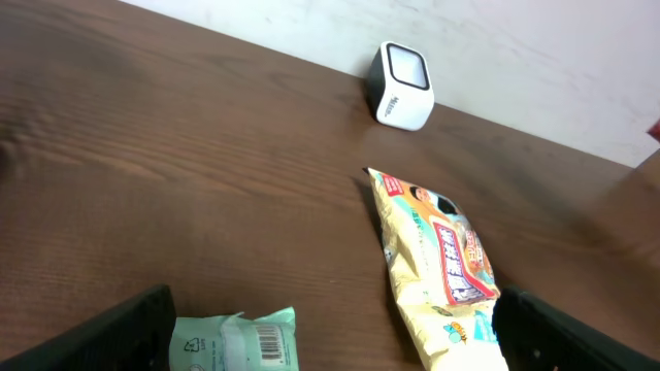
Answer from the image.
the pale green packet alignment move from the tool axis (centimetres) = left by 6, down by 9
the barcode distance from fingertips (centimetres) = 13
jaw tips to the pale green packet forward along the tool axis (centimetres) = 6
